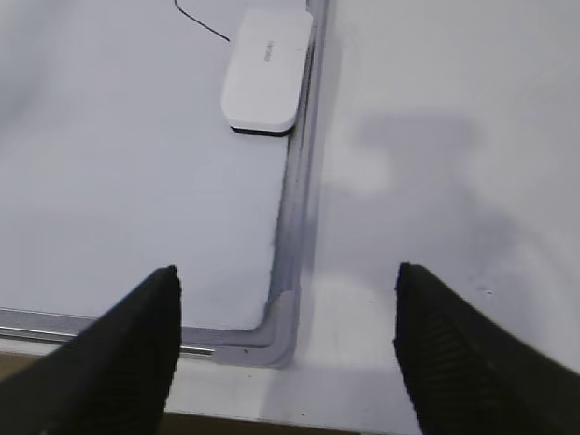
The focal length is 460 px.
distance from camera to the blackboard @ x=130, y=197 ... 35 cm
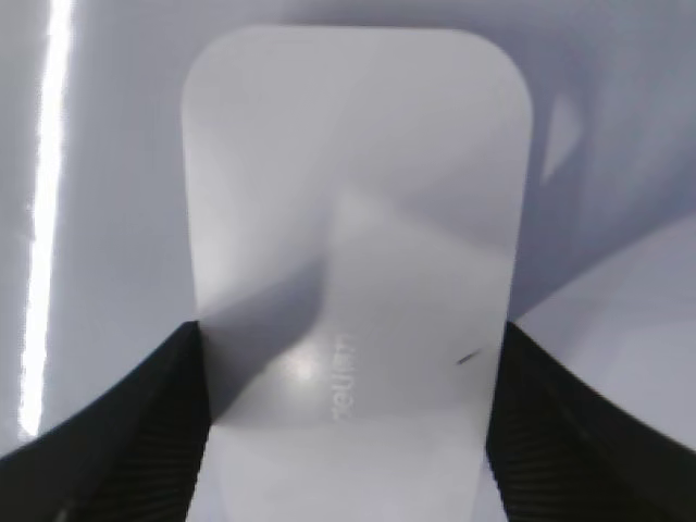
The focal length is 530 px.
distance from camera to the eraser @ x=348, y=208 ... 10 cm
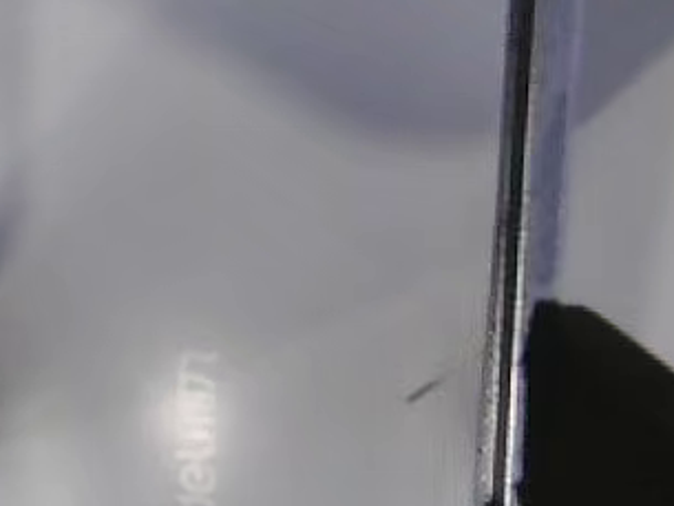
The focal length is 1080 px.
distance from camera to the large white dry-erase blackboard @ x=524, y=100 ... 13 cm
